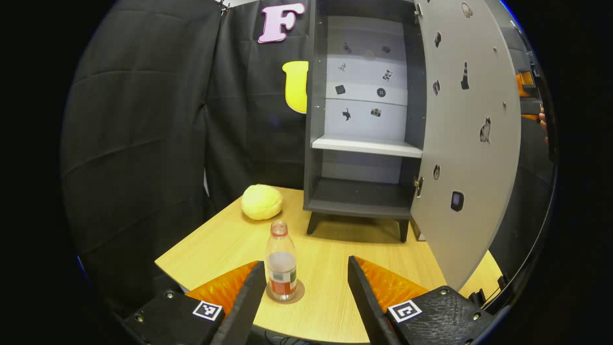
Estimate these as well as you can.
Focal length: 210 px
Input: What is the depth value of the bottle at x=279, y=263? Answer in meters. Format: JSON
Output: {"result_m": 0.374}
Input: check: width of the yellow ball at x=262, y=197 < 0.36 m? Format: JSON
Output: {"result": true}
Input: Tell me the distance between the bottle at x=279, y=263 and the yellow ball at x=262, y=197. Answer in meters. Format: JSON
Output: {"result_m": 0.408}
